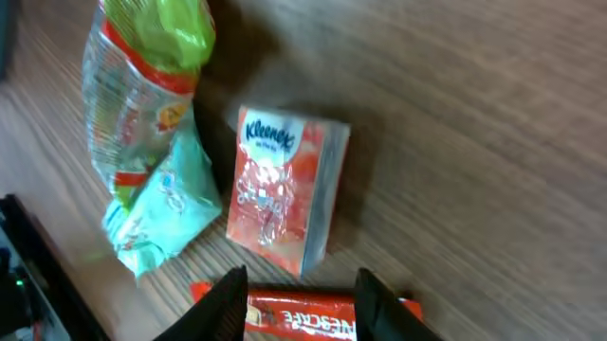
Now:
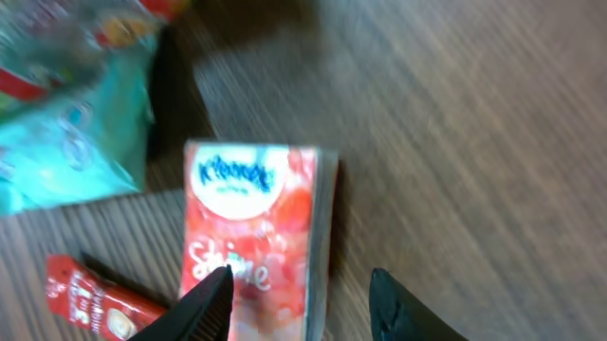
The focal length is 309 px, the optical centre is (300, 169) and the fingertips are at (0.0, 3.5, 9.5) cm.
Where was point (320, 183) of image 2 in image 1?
[326, 150]
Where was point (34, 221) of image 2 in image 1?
[173, 268]
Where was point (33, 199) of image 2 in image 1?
[165, 249]
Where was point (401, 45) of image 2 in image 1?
[347, 26]
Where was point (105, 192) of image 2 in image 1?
[202, 221]
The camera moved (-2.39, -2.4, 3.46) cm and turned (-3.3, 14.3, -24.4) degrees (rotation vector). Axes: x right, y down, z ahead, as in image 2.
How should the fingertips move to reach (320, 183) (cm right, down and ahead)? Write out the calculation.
Match in image 1: (326, 150)
Lens distortion: small
Without the rotation = (326, 150) rotated by (3.3, -14.3, 24.4) degrees = (260, 129)
Disparity in x = 260 - 320 = -60 px
Pixels from centre = 260 - 300 = -40 px
Depth = (focal length * move right - pixels from centre * move ahead) / disparity = (309 * (-2.39) - (-40) * 3.46) / (-60) = (-738.51 - (-138.4)) / (-60) = -600.11 / (-60) = 10.0 cm
Right of the camera = (x - centre x) * depth / focal length = (320 - 300) * 10.0 / 309 = 0.6 cm
Down from the camera = (y - centre y) * depth / focal length = (183 - 169) * 10.0 / 309 = 0.5 cm
From the fingertips = (right, down, depth) - fingertips = (0.6, 0.5, 10.0) - (0.0, 3.5, 9.5) = (0.6, -3.0, 0.5) cm
Between the fingers? no
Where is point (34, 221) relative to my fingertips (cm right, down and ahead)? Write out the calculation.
Match in image 1: (173, 268)
Lens distortion: small
Without the rotation = (173, 268) rotated by (3.3, -14.3, 24.4) degrees = (42, 176)
Disparity in y = 176 - 221 = -45 px
Pixels from centre = 176 - 169 = 7 px
Depth = (focal length * move down - pixels from centre * move ahead) / disparity = (309 * (-2.4) - 7 * 3.46) / (-45) = (-741.6 - 24.22) / (-45) = -765.82 / (-45) = 17.0 cm
Right of the camera ≈ -14.9 cm
Down from the camera ≈ 2.9 cm
From the fingertips = (right, down, depth) - fingertips = (-14.9, 2.9, 17.0) - (0.0, 3.5, 9.5) = (-14.9, -0.6, 7.5) cm
Between the fingers? no
